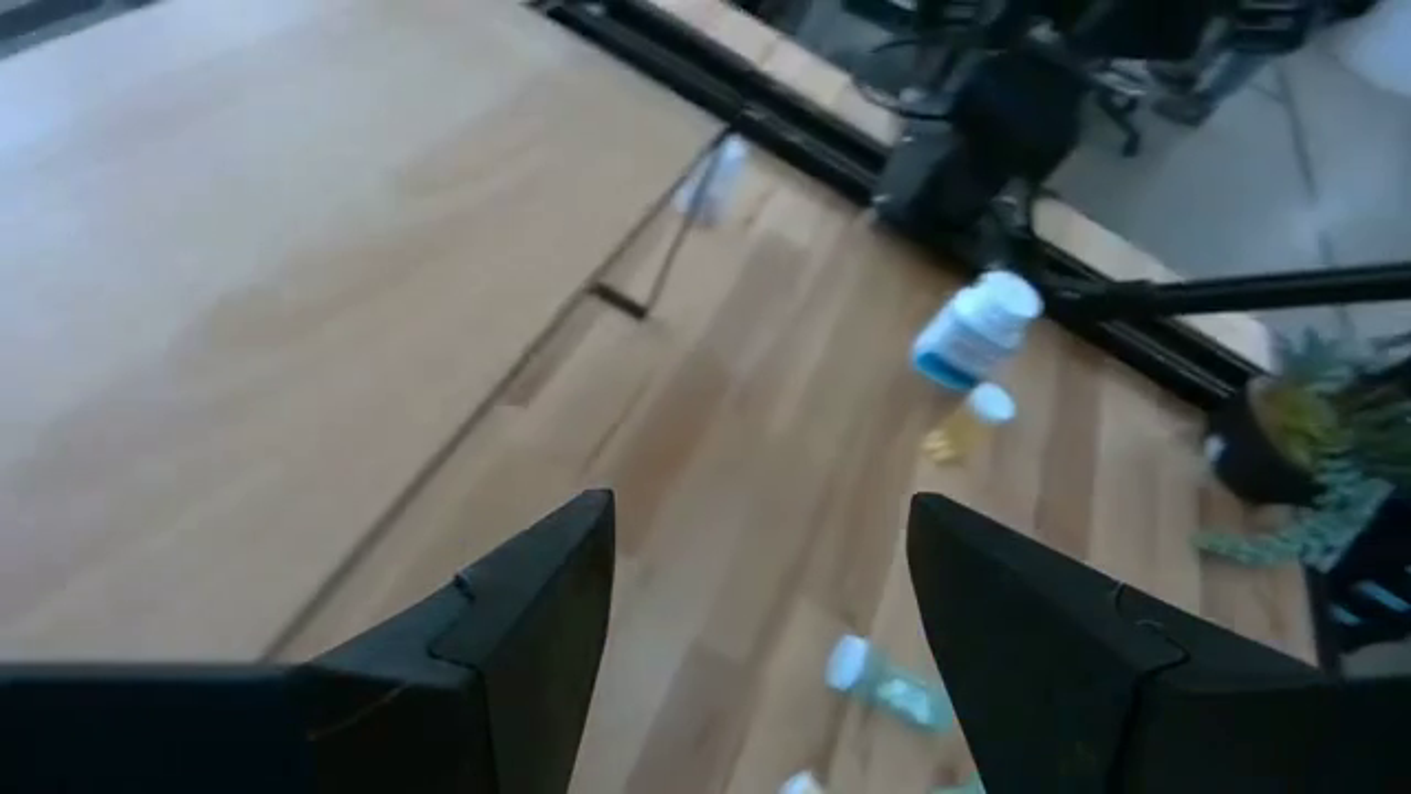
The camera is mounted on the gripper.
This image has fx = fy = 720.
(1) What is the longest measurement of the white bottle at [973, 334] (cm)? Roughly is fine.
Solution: 9 cm.
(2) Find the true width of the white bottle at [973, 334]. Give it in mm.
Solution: 53 mm.
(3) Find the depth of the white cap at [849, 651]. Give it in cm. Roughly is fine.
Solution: 37 cm.
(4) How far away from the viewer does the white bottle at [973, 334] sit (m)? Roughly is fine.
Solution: 0.48 m.
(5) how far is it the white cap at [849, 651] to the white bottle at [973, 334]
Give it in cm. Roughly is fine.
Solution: 23 cm.
